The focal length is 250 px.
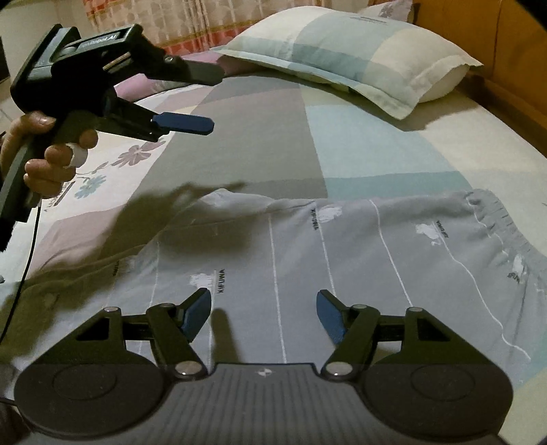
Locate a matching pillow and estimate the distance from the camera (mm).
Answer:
(359, 55), 356 mm

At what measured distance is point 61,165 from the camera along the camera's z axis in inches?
5.83

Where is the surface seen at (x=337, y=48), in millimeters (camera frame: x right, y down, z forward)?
(140, -375, 394)

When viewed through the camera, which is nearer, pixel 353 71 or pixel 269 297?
pixel 269 297

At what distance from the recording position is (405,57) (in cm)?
30.8

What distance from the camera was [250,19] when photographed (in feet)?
5.423

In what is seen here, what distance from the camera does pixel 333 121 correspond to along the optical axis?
363mm

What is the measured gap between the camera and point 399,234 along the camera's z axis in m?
0.185

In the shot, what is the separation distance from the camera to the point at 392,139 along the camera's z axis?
0.305 meters

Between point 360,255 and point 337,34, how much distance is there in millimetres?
492

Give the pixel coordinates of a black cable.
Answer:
[36,225]

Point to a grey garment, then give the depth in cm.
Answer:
(342,246), 18.9 cm

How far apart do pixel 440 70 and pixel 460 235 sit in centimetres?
36.8

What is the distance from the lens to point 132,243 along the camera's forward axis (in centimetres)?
23.9

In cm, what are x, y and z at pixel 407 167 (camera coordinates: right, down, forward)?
(16.3, -8.0, 25.7)

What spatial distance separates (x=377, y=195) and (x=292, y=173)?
9.7 centimetres

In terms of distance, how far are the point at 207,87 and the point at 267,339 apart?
30.20 inches

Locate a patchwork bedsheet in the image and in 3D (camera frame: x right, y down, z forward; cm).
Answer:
(376, 147), at (14.1, -11.5, 29.4)

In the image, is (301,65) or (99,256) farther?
(301,65)

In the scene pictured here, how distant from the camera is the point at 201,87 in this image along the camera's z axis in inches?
27.18

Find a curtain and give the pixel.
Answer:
[170, 20]
